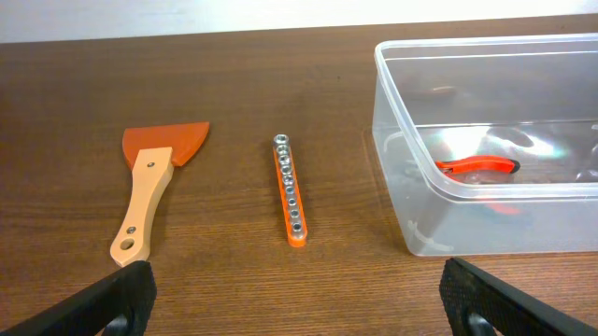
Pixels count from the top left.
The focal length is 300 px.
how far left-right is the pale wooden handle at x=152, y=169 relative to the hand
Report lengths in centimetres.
Left: 14.3 cm.
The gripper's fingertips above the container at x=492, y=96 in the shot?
Nope.
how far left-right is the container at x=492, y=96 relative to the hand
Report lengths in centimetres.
Right: 21.0 cm.
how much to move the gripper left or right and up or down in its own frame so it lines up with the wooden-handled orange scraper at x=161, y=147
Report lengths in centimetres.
Left: 14.6 cm and down: 4.7 cm.
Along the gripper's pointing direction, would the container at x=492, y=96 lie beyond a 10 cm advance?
Yep.
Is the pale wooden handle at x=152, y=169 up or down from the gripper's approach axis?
Down.
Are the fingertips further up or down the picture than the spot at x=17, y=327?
Up.
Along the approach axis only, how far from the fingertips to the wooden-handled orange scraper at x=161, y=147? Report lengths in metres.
Roughly 0.223 m.
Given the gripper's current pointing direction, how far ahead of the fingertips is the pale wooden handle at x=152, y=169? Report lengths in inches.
Roughly 7.6 in.
